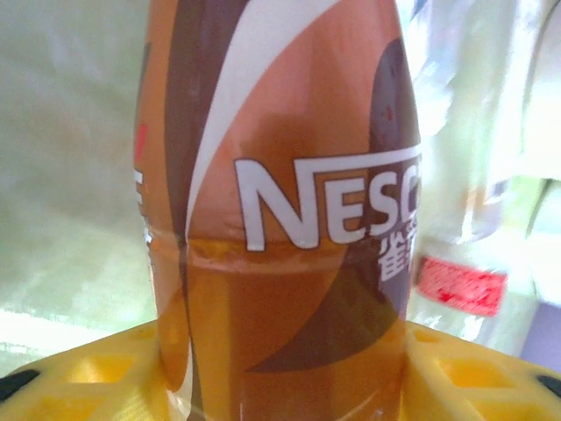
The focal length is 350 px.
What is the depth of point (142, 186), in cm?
6.4
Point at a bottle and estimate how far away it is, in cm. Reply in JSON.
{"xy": [277, 135], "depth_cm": 5.1}
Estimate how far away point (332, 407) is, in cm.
6.1
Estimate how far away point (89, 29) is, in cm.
11.3
